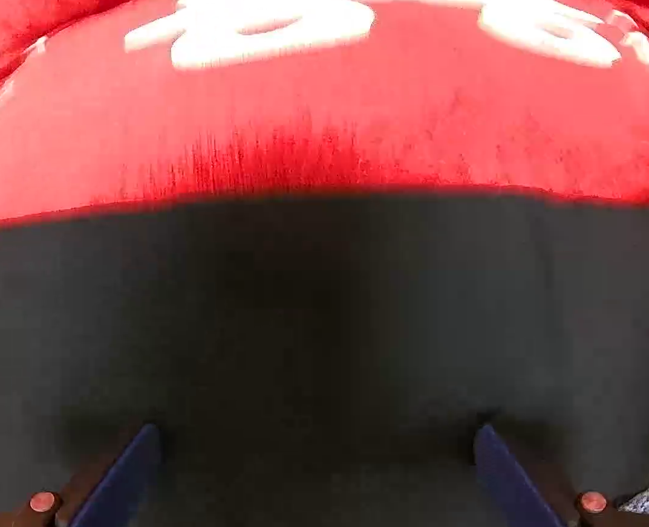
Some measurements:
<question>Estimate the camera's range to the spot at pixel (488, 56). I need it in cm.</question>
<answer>16.8 centimeters.</answer>
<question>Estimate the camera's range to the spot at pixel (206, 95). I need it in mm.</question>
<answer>It's about 161 millimeters away.</answer>
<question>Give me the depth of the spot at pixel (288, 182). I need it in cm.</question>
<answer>It's roughly 13.6 centimeters from the lens.</answer>
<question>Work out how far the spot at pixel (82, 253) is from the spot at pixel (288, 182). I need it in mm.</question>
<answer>roughly 80 millimeters</answer>
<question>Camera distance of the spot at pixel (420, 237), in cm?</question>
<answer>The depth is 11.8 centimeters.</answer>
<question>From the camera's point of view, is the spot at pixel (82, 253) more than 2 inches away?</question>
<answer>Yes</answer>
